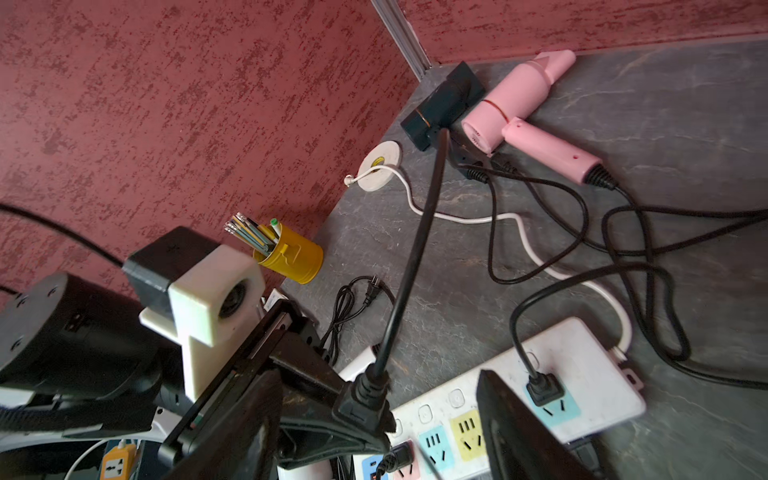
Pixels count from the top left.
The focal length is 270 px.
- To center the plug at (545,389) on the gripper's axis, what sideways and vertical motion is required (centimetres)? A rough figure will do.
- Right: 15 cm; down: 13 cm.
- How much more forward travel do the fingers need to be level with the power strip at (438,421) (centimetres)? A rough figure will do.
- ~12 cm.
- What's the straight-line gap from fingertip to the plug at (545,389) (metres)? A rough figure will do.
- ~0.22 m.
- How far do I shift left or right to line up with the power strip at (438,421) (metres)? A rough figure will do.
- Right: 0.06 m.
